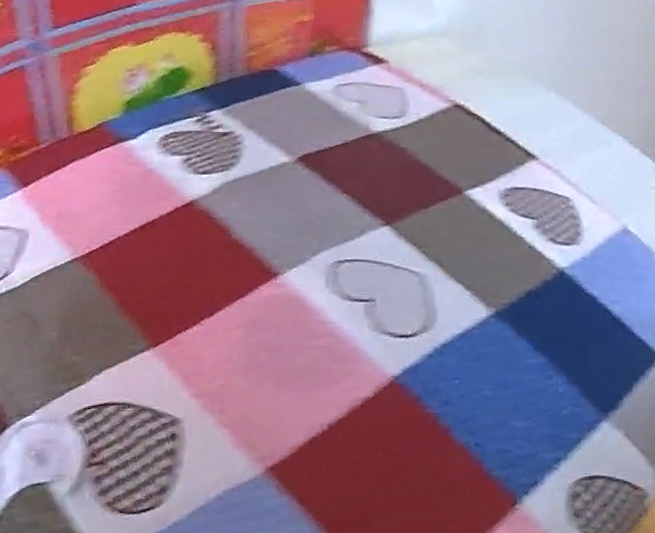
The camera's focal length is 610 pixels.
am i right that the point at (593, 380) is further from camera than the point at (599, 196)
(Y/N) N
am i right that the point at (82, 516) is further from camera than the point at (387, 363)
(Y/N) N
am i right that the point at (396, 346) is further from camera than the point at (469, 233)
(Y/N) N
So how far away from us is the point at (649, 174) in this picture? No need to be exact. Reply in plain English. 47 cm, roughly.
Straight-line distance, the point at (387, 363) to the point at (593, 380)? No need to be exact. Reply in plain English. They're about 11 cm apart.
